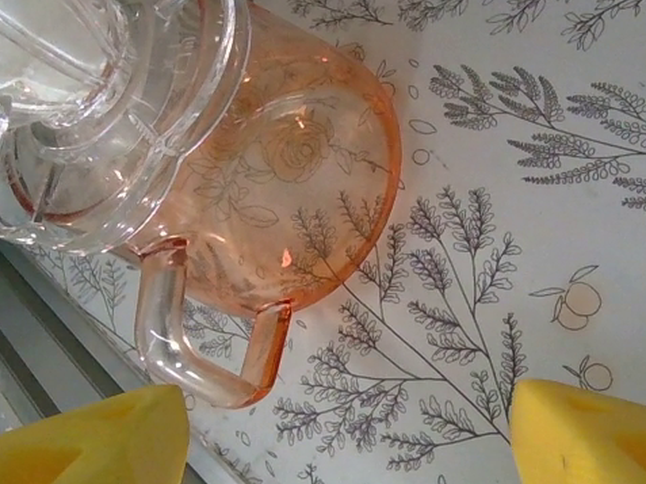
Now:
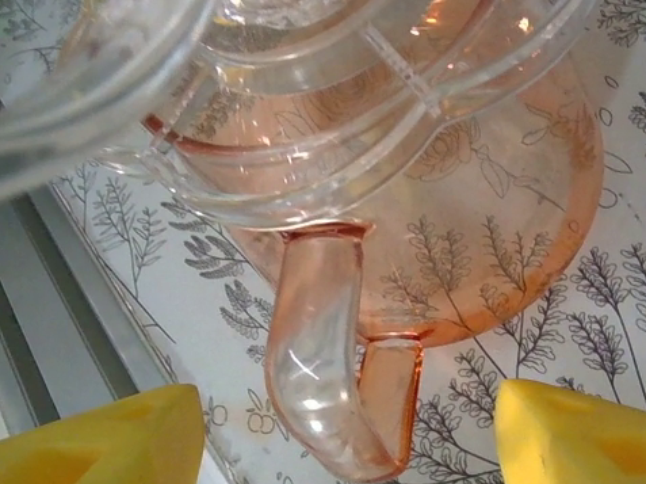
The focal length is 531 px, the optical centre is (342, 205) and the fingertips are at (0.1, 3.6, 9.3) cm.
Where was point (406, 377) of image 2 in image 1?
[271, 332]
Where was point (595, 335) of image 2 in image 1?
[428, 264]
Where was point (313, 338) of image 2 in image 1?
[156, 319]
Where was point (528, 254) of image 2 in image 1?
[373, 214]
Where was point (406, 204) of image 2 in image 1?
[287, 201]
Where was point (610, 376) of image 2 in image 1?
[441, 291]
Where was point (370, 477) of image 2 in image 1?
[239, 404]
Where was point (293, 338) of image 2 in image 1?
[146, 321]
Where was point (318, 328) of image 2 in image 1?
[157, 312]
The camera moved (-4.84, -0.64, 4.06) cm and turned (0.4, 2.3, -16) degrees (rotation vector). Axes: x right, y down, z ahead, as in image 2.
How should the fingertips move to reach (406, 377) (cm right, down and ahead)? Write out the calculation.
Match in image 1: (271, 332)
Lens distortion: small
Without the rotation = (271, 332) rotated by (-0.4, -2.3, 16) degrees = (216, 309)
Shift in x = 216 − 406 = -190 px
Pixels from centre = 216 − 342 = -126 px
Depth = (focal length × move right − pixels from centre × move ahead) ÷ shift = (531 × (-4.84) − (-126) × 4.06) ÷ (-190) = (-2570.04 − (-511.56)) ÷ (-190) = -2058.48 ÷ (-190) = 10.8 cm
Right of the camera = (x − centre x) × depth ÷ focal length = (406 − 342) × 10.8 ÷ 531 = 1.3 cm
Down from the camera = (y − centre y) × depth ÷ focal length = (377 − 205) × 10.8 ÷ 531 = 3.5 cm
Offset = (right, down, depth) − fingertips = (1.3, 3.5, 10.8) − (0.1, 3.6, 9.3) = (1.2, -0.1, 1.5) cm
Between the fingers? maybe
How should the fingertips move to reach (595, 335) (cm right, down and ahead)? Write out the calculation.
Match in image 1: (428, 264)
Lens distortion: small
Without the rotation = (428, 264) rotated by (-0.4, -2.3, 16) degrees = (387, 286)
Shift in x = 387 − 595 = -208 px
Pixels from centre = 387 − 342 = 45 px
Depth = (focal length × move right − pixels from centre × move ahead) ÷ shift = (531 × (-4.84) − 45 × 4.06) ÷ (-208) = (-2570.04 − 182.7) ÷ (-208) = -2752.74 ÷ (-208) = 13.2 cm
Right of the camera = (x − centre x) × depth ÷ focal length = (595 − 342) × 13.2 ÷ 531 = 6.3 cm
Down from the camera = (y − centre y) × depth ÷ focal length = (335 − 205) × 13.2 ÷ 531 = 3.2 cm
Offset = (right, down, depth) − fingertips = (6.3, 3.2, 13.2) − (0.1, 3.6, 9.3) = (6.2, -0.4, 3.9) cm
Between the fingers? no
